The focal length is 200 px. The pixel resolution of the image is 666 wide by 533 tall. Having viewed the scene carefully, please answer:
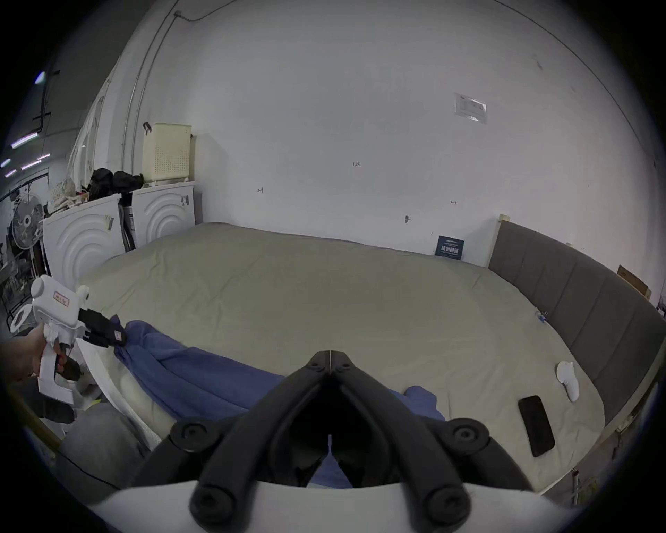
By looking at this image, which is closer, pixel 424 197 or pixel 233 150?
pixel 424 197

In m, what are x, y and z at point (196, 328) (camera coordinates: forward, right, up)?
(0.380, -0.324, -0.146)

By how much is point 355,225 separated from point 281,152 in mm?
685

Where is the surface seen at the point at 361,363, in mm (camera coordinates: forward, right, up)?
(361, 58, -193)

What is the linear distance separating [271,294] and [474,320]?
2.031 feet

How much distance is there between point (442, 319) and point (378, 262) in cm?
43.9

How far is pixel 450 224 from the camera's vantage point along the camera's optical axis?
41.45 inches

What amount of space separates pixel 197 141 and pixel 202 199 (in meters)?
0.53

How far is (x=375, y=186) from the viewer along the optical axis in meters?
1.09

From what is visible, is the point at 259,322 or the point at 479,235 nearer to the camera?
the point at 259,322

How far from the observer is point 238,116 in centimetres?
107.9

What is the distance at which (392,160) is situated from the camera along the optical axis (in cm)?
100.9

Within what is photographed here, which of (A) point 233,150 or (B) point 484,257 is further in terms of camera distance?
(A) point 233,150

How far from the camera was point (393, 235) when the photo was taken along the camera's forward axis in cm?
116.8

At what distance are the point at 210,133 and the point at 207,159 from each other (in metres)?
0.23

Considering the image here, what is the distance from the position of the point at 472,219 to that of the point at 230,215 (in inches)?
67.52

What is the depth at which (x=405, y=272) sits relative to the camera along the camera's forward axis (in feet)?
2.62

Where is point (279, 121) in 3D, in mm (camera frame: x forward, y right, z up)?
(1051, -359, 969)

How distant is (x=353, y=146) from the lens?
3.376ft

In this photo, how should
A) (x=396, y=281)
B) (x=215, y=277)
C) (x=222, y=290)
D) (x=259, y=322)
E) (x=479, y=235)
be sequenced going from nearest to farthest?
(x=259, y=322) < (x=222, y=290) < (x=215, y=277) < (x=396, y=281) < (x=479, y=235)

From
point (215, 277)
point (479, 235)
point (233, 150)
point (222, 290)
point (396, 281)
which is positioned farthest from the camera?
point (233, 150)

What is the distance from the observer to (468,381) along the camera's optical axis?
11.94 inches

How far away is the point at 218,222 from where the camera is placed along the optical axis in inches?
53.68
